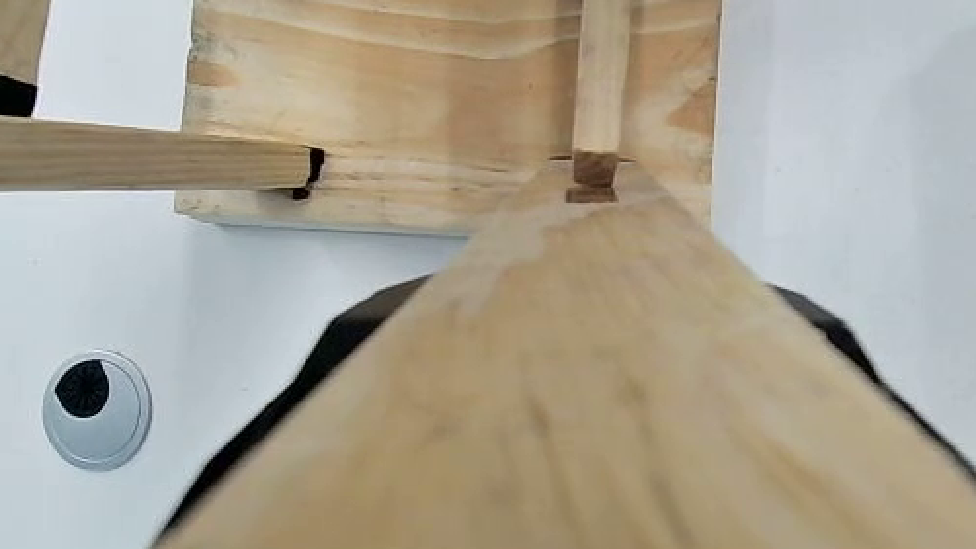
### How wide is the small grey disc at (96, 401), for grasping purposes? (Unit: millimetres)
49 millimetres.

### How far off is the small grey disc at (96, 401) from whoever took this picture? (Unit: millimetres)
257 millimetres.

